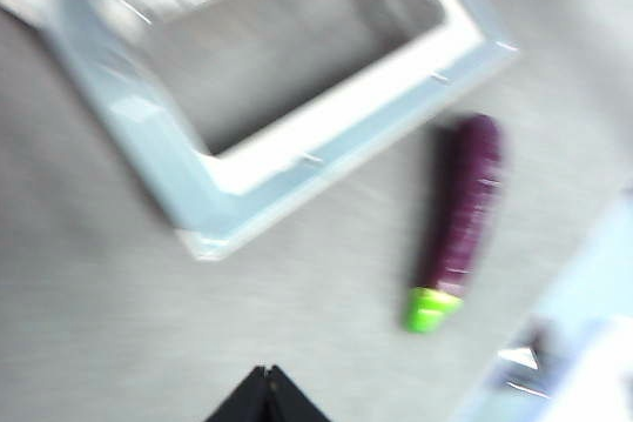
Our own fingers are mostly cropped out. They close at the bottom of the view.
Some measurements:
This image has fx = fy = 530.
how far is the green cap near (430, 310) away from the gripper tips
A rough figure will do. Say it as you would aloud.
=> twenty-four centimetres
